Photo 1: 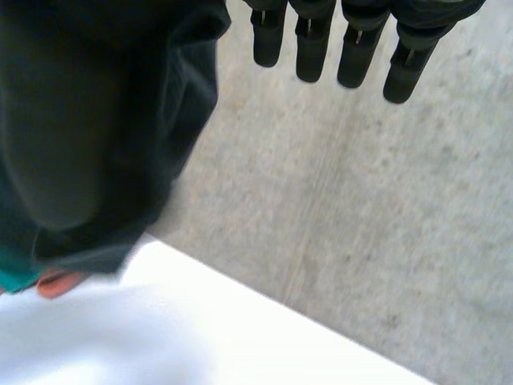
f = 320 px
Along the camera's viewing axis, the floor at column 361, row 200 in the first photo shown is 624 millimetres out.
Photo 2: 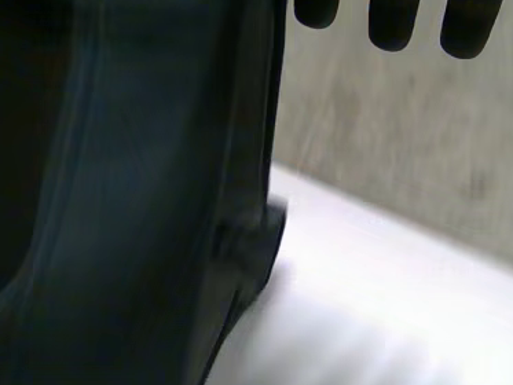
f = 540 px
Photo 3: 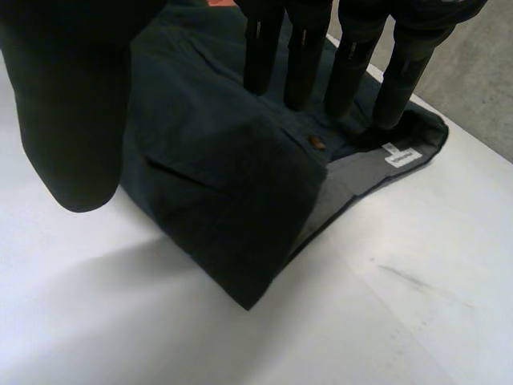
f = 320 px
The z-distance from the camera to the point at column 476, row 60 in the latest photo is 571 millimetres.
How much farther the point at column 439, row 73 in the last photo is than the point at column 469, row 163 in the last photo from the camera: 100 millimetres.
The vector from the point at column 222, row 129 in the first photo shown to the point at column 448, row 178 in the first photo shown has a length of 502 millimetres.
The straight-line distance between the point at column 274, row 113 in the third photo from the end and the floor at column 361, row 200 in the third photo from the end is 275 millimetres.
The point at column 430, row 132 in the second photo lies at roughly 599 millimetres from the camera.
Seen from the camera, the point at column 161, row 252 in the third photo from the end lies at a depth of 771 millimetres.
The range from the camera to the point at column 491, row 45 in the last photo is 551 millimetres.
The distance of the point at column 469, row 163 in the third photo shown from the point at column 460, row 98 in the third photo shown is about 162 millimetres.
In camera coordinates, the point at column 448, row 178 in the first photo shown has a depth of 553 millimetres.
